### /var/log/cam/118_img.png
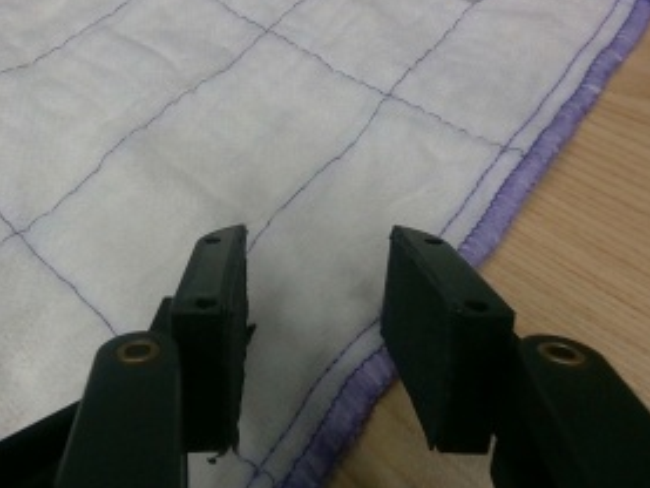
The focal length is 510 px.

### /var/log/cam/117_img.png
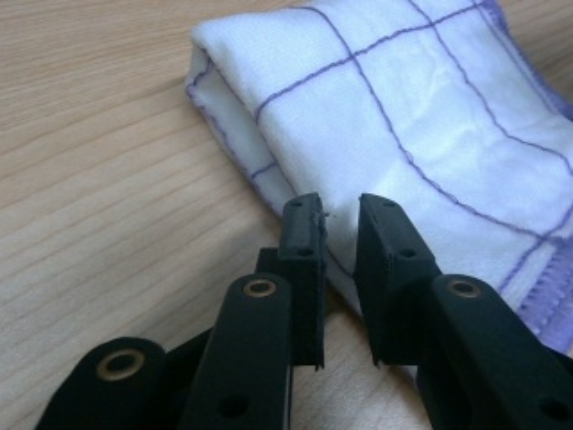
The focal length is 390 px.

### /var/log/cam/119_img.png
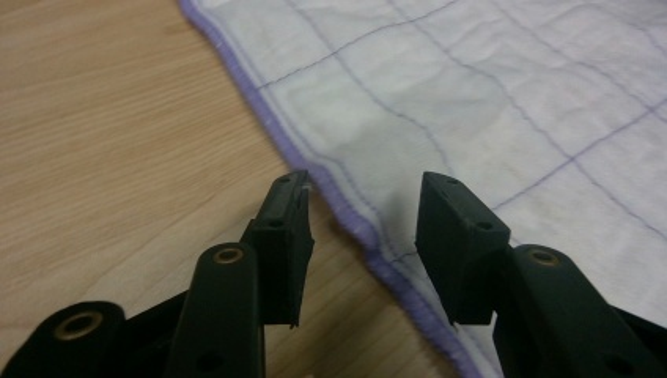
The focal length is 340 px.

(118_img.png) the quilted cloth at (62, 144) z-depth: 132 millimetres
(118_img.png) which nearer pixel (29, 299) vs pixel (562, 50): Pixel (29, 299)
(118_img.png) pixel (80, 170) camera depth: 128 millimetres
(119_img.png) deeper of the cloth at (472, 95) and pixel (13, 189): The cloth at (472, 95)
